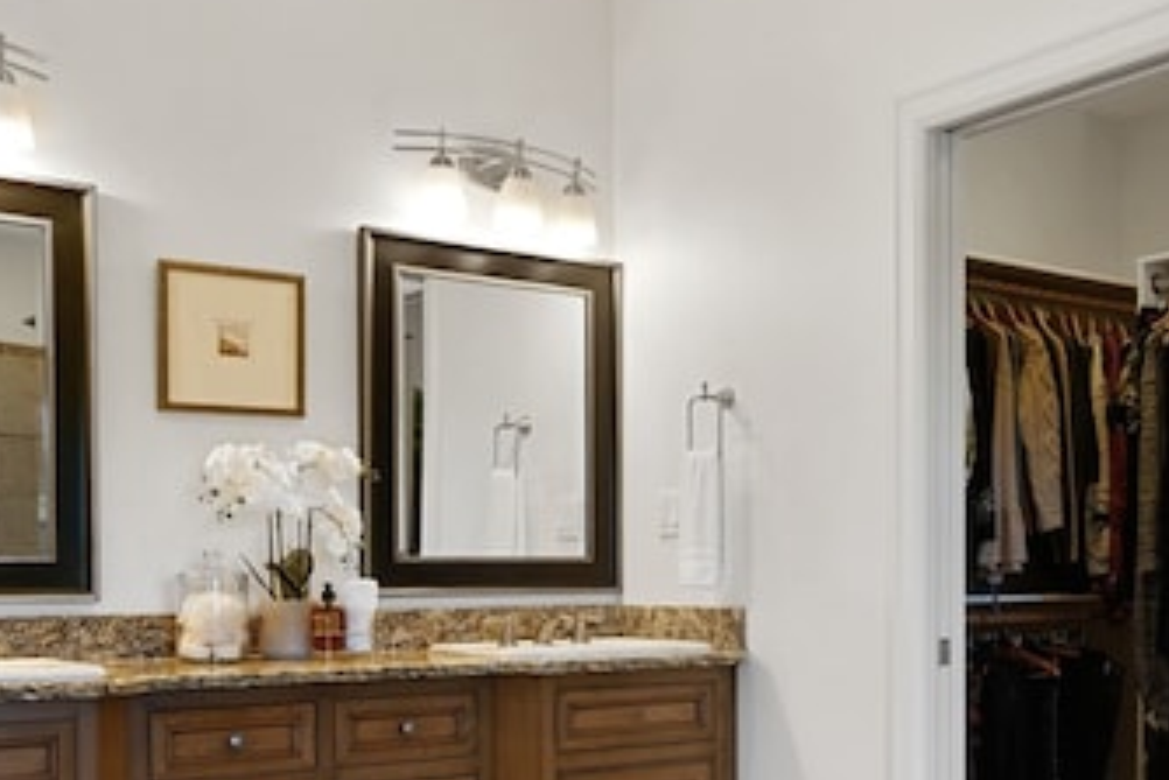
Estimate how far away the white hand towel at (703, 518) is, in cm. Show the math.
Edge pixels: (701, 449), (700, 587)
Physical span ≈ 33.7 cm
Span in pixels = √((701 - 700)² + (587 - 449)²) = 138 px
Focal length ≈ 1550 px
Distance from the camera = focal length × physical span / span in pixels = 1550 × 33.7 / 138 = 378.5 cm
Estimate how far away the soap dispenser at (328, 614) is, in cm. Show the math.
Edge pixels: (328, 582), (328, 656)
Physical span ≈ 17.2 cm
Span in pixels = 656 - 582 = 74 px
Distance from the camera = focal length × physical span / span in pixels = 1550 × 17.2 / 74 = 360.3 cm
